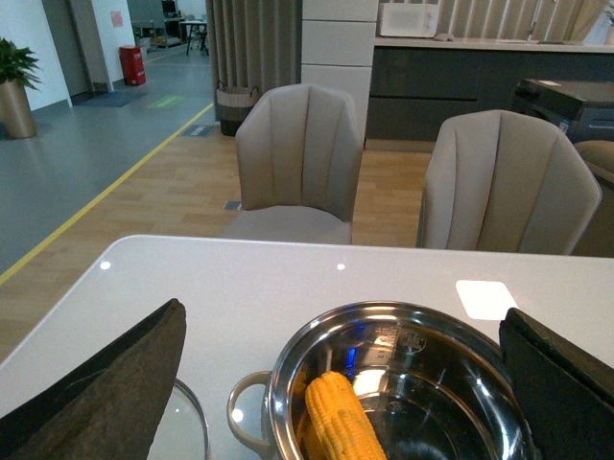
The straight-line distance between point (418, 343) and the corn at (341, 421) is 12 centimetres.
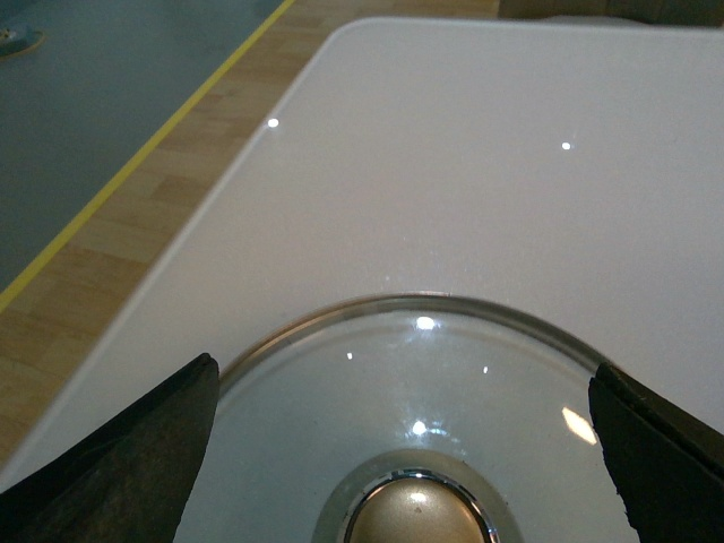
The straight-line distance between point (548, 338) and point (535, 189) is 12 centimetres.
